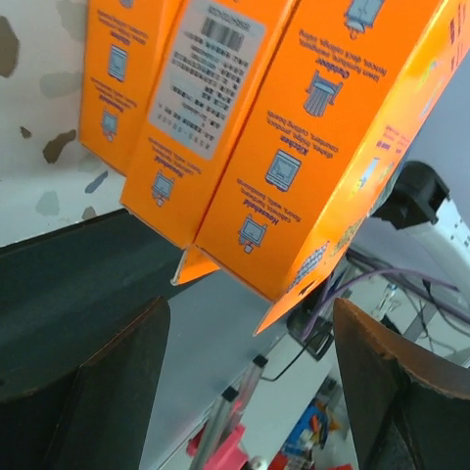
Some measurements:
How far should the hand move laterally to line up with the orange pack at 128,29 (centimeters)?
=> Left: 4.5 centimeters
